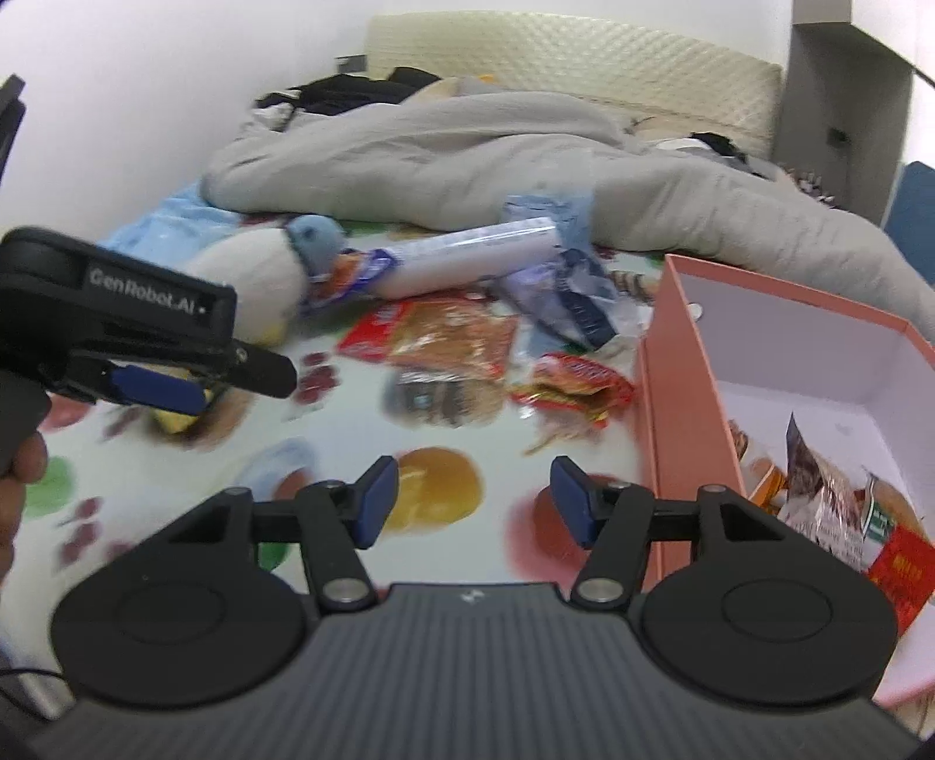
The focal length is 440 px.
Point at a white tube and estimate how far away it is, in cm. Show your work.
Location: (456, 259)
Edge pixels: (387, 273), (560, 238)
Apparent size = sqrt((560 - 387)**2 + (273 - 238)**2) = 177 px
Real size ~ 19.1 cm
Distance from the camera = focal length * real size / apparent size = 440 * 19.1 / 177 = 47.5 cm
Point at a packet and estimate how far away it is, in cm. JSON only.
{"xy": [819, 507], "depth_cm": 17.8}
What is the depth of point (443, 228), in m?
0.631
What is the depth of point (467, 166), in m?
0.613
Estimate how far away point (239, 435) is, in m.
0.313
